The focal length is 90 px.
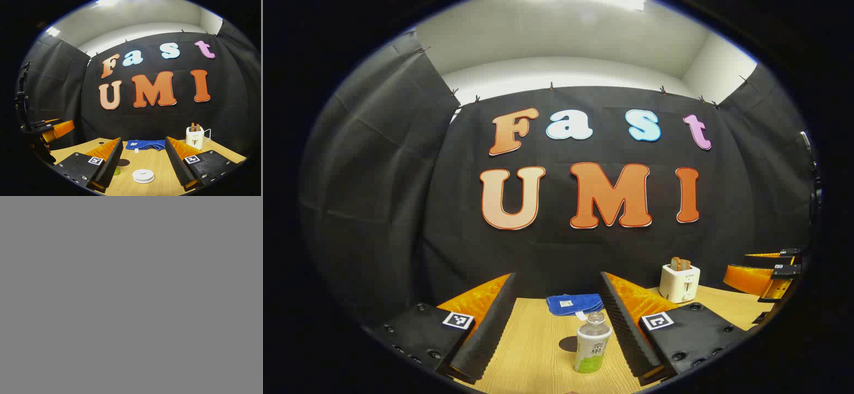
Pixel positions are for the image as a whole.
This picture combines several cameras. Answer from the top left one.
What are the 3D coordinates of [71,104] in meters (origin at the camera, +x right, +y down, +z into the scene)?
(-0.705, 0.081, 0.857)

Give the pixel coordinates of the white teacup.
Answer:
(143,175)

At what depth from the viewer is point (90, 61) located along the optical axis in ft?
3.905

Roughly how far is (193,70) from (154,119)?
55.0 centimetres

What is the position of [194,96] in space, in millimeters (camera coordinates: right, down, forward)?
(458, -16, 507)

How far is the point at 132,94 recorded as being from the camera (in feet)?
2.407

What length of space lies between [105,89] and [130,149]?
2.196ft

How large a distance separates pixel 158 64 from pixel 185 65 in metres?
0.242

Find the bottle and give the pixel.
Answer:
[116, 171]

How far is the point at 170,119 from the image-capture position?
581mm

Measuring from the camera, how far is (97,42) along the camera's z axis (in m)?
1.158

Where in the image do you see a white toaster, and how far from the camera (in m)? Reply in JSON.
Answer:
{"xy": [195, 136], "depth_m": 0.323}

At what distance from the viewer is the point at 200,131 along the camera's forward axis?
332 mm

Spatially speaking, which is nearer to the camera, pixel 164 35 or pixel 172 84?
pixel 172 84

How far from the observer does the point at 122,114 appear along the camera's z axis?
29.46 inches

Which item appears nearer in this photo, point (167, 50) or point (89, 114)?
point (167, 50)

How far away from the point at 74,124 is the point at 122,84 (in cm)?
76.3

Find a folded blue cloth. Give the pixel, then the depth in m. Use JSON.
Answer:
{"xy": [145, 144], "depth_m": 0.553}

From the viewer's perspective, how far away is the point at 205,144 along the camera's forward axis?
339 millimetres

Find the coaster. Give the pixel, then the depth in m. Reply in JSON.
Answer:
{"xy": [123, 162], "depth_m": 0.359}

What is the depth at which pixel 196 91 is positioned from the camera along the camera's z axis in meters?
0.501
